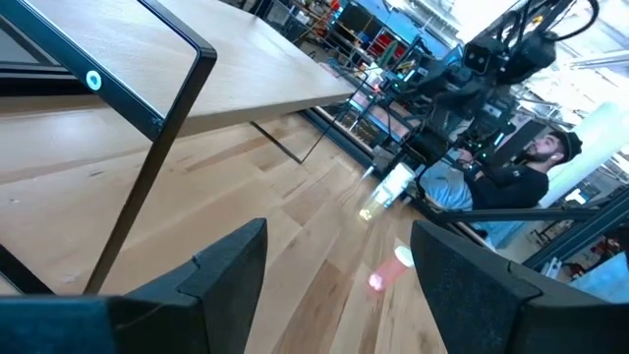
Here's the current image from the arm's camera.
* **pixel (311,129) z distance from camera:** 71.3 centimeters
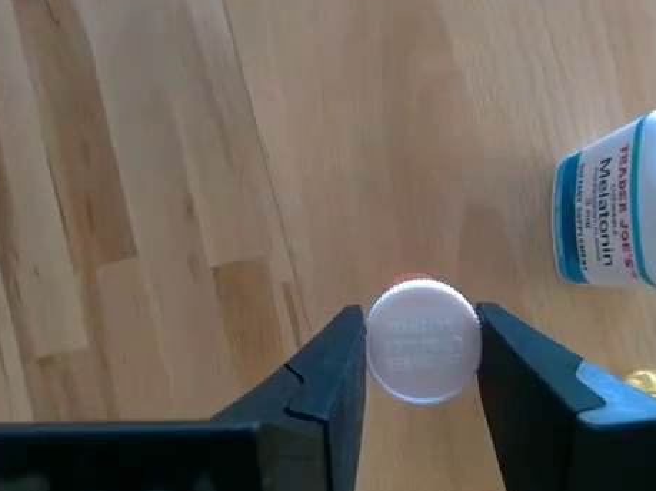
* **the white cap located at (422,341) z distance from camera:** 9.8 centimeters
